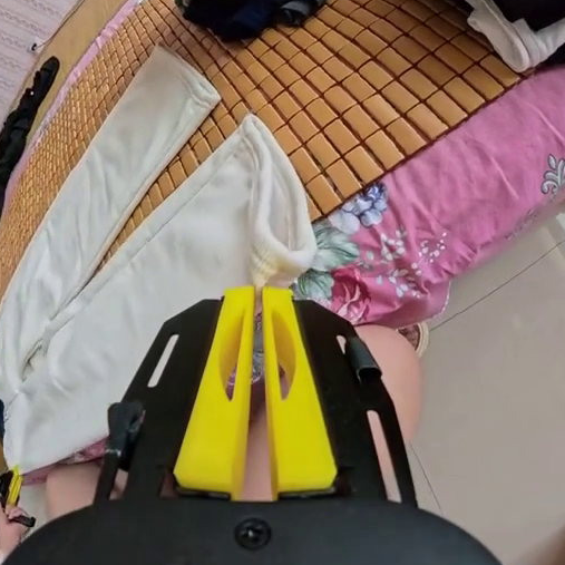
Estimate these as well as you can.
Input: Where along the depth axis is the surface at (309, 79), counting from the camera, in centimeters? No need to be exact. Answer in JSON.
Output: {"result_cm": 40}
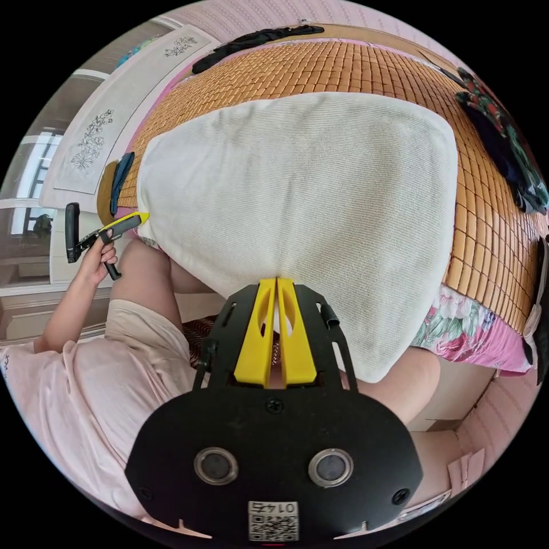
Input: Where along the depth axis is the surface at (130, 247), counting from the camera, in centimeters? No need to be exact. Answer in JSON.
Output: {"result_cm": 32}
